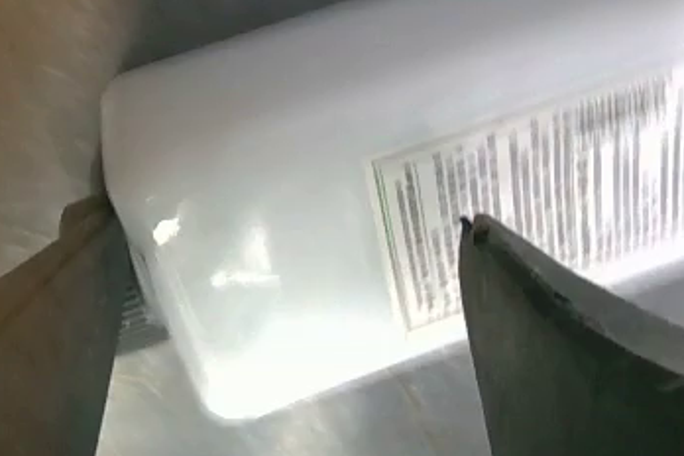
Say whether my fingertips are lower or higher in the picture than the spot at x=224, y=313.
higher
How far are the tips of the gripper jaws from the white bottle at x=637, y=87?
0.076 m
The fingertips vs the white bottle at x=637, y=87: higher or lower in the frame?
lower
